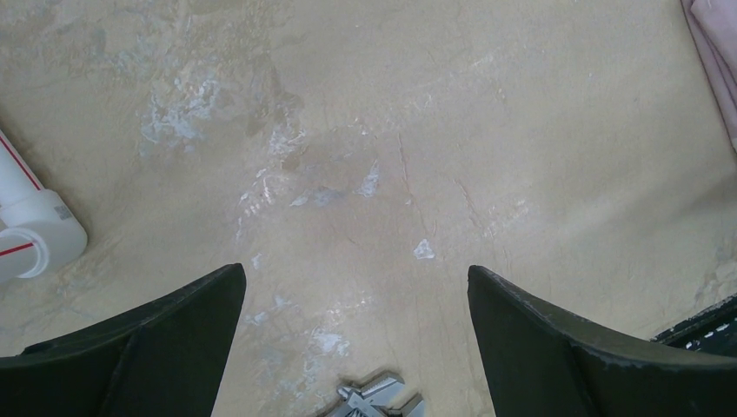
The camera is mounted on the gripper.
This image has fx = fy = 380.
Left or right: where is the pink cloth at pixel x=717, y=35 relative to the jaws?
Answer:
right
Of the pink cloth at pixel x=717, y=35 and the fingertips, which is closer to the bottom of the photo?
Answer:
the fingertips
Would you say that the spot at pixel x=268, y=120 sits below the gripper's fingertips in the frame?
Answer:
no
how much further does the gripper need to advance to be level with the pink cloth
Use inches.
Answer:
about 8.7 in
